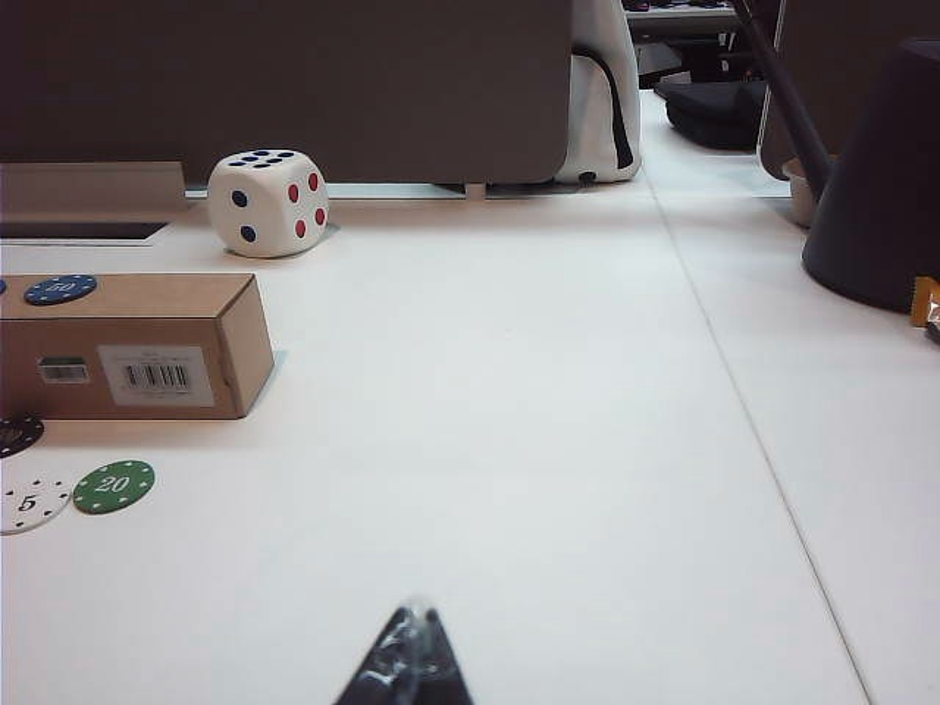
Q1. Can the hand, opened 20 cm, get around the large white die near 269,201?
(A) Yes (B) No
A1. A

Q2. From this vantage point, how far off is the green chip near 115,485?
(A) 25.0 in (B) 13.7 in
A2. B

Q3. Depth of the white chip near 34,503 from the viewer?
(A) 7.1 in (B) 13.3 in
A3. B

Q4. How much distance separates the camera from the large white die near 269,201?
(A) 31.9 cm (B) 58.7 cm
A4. B

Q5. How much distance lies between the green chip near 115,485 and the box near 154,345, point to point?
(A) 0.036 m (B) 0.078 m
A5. B

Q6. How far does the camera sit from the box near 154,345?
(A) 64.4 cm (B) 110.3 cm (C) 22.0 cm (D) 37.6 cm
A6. D

